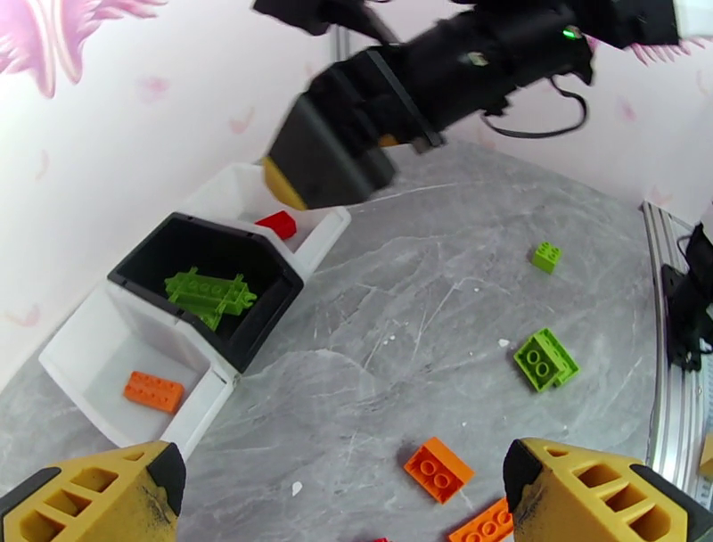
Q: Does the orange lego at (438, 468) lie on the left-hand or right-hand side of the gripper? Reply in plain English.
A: To bring the tool in line with the orange lego at (438, 468), nudge it right.
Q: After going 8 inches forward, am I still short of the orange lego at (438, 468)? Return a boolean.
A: false
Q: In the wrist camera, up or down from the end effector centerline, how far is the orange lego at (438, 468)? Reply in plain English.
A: Seen from the wrist camera, the orange lego at (438, 468) sits off the gripper axis vertically, at 6.4 inches down.
